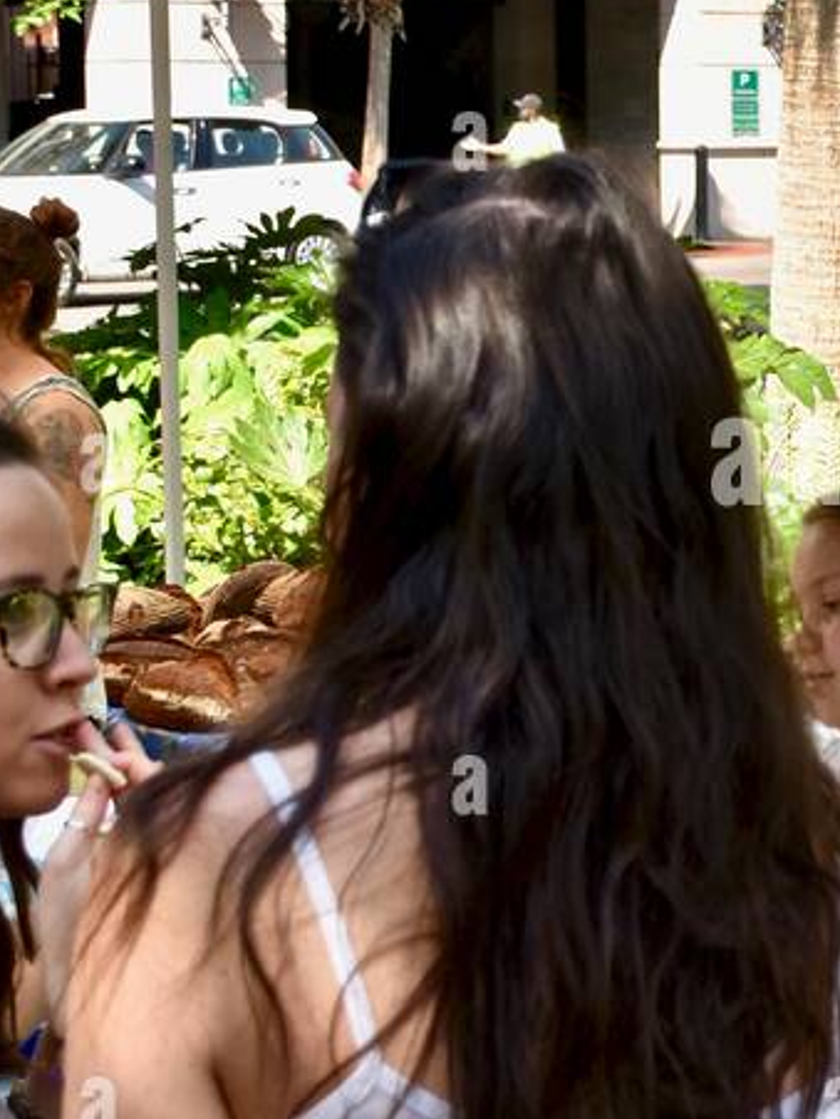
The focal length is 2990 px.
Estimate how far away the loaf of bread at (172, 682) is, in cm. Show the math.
Opposite edges: (105, 687), (239, 687)
True span ≈ 25.4 cm
Apparent span = 239 − 105 = 134 px
Depth = focal length × true span ÷ apparent span = 2990 × 25.4 ÷ 134 = 566.8 cm
